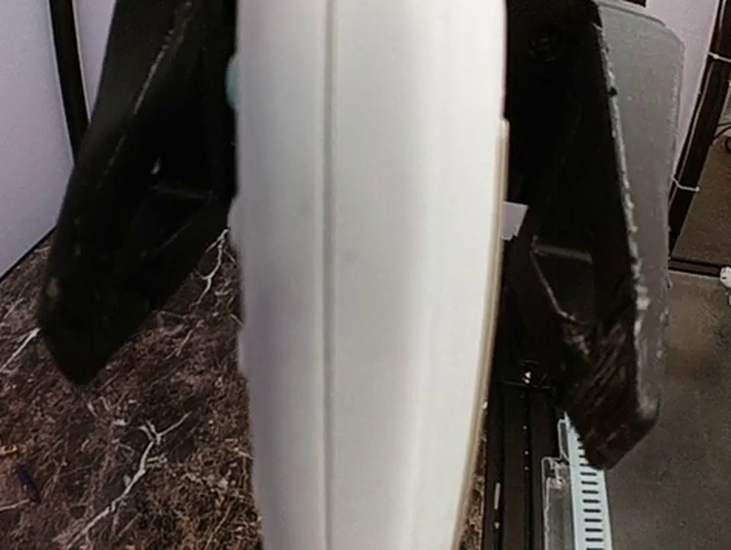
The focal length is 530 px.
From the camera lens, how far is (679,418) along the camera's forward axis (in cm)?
54.2

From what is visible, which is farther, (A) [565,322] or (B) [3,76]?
(B) [3,76]

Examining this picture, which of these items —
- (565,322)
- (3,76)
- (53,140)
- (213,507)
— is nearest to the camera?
(565,322)

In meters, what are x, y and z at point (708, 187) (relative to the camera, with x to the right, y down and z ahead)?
(2.281, -0.546, 2.964)

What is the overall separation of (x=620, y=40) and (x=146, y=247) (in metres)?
0.09

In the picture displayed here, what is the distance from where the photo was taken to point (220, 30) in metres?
0.09

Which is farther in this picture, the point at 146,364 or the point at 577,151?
the point at 146,364

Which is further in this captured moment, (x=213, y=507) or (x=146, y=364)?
(x=146, y=364)

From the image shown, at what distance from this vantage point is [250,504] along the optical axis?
1.476ft

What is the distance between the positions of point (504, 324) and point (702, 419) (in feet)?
0.94

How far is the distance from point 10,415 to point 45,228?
1.392 ft

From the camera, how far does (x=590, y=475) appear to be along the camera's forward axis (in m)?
0.48

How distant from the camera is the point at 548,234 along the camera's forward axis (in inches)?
4.12

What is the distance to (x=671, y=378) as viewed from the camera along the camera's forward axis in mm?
596

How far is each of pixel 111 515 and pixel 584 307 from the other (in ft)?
1.59

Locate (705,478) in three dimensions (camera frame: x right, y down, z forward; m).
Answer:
(0.375, 0.228, 0.472)

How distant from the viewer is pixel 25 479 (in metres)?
0.42

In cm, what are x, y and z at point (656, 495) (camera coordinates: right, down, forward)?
(30.2, 23.1, 46.1)

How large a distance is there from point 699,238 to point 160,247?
296.3 cm

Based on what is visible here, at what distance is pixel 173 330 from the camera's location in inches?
24.75

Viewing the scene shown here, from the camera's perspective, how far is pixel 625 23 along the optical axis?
81mm

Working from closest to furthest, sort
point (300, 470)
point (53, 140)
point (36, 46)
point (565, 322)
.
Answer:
point (300, 470) → point (565, 322) → point (36, 46) → point (53, 140)
